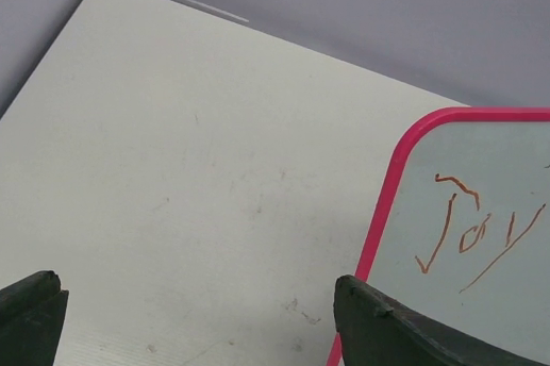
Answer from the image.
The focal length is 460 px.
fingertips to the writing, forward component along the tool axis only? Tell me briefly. Approximately 9.0 centimeters.
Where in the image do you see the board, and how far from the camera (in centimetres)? column 530, row 320, 33.2 centimeters
